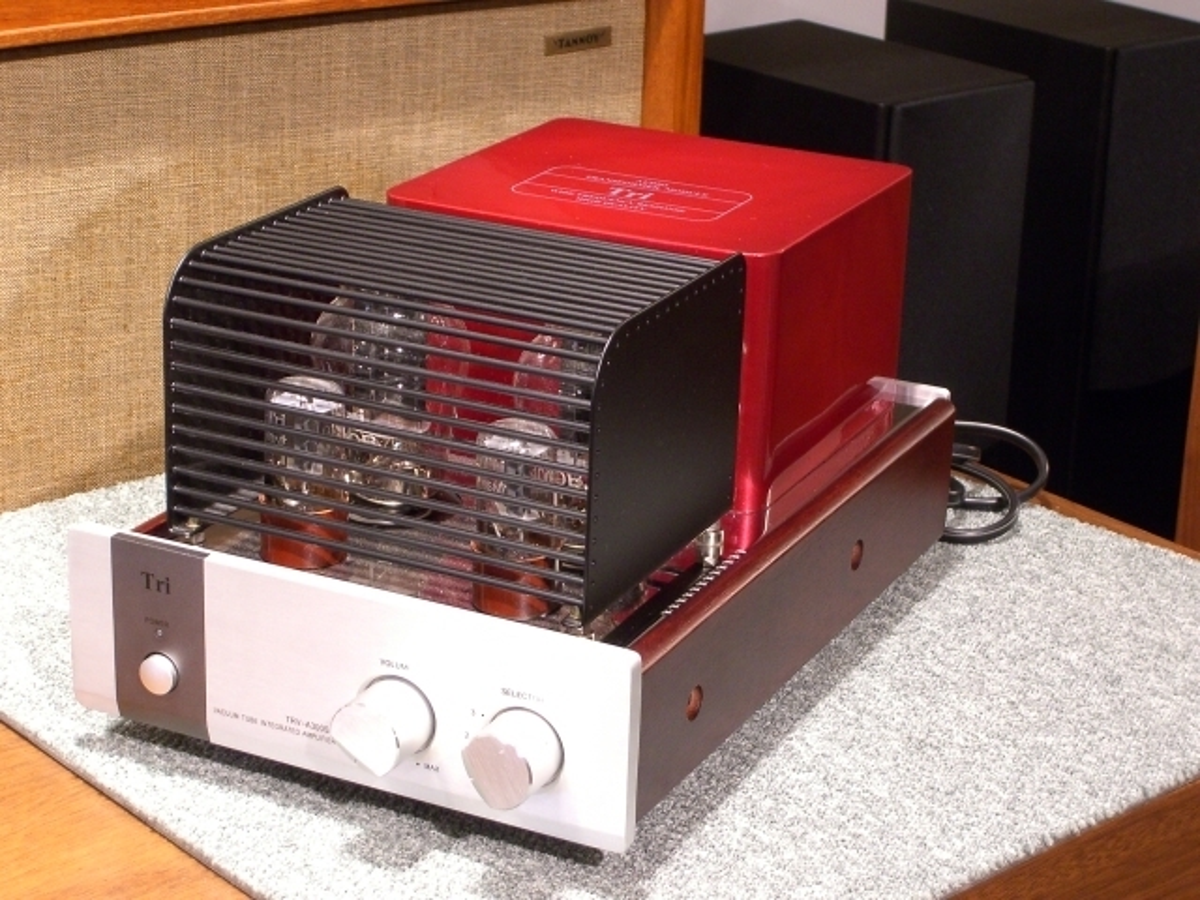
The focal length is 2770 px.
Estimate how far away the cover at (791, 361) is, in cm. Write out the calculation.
Edge pixels: (394, 186), (749, 545)
Real span ≈ 21.9 cm
Span in pixels = √((749 - 394)² + (545 - 186)²) = 505 px
Depth = focal length · real span / span in pixels = 2770 · 21.9 / 505 = 120.1 cm
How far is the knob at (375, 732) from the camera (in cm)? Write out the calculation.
Edge pixels: (349, 757), (422, 692)
Real span ≈ 3.5 cm
Span in pixels = √((422 - 349)² + (757 - 692)²) = 98 px
Depth = focal length · real span / span in pixels = 2770 · 3.5 / 98 = 98.9 cm
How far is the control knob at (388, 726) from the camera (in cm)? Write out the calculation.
Edge pixels: (349, 757), (422, 692)
Real span ≈ 3.5 cm
Span in pixels = √((422 - 349)² + (757 - 692)²) = 98 px
Depth = focal length · real span / span in pixels = 2770 · 3.5 / 98 = 98.9 cm
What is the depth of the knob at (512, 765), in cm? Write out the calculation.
Edge pixels: (472, 785), (552, 727)
Real span ≈ 3.5 cm
Span in pixels = √((552 - 472)² + (785 - 727)²) = 99 px
Depth = focal length · real span / span in pixels = 2770 · 3.5 / 99 = 97.9 cm
